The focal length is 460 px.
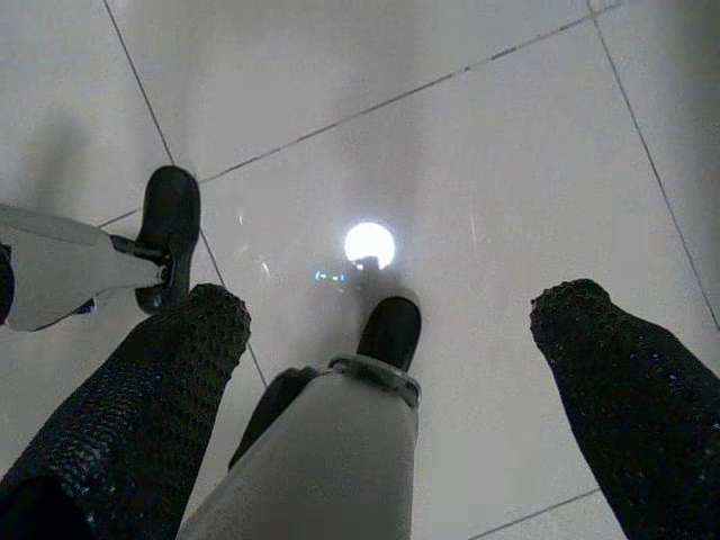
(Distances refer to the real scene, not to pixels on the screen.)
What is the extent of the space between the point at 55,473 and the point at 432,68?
598mm

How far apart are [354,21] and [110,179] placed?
0.38m

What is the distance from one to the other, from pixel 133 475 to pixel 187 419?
0.01 metres

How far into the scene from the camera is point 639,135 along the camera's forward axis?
556mm

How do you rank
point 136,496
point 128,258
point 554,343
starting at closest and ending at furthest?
1. point 136,496
2. point 554,343
3. point 128,258

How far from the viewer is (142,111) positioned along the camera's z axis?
1.925 feet

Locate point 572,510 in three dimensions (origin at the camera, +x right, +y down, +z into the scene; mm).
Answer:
(276, 316, 568)

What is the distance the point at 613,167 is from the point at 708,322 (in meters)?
0.22

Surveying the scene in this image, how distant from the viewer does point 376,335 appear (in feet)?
1.78

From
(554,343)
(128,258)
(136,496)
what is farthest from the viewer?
(128,258)

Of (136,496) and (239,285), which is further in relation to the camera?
(239,285)

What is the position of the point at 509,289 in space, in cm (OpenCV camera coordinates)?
(19.2, 3.6, 56.5)

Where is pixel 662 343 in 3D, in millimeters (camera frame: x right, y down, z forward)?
(49, 13, 71)

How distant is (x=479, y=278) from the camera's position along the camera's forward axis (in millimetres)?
568

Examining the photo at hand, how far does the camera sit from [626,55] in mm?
555

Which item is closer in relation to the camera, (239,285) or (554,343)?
(554,343)

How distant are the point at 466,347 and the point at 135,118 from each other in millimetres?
516

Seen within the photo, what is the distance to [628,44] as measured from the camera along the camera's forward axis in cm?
55.5

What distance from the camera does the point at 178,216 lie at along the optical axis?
22.43 inches

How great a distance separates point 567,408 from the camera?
8.8 centimetres

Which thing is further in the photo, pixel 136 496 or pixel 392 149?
pixel 392 149

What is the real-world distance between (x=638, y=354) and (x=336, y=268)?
0.52m

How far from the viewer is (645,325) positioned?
0.08 m
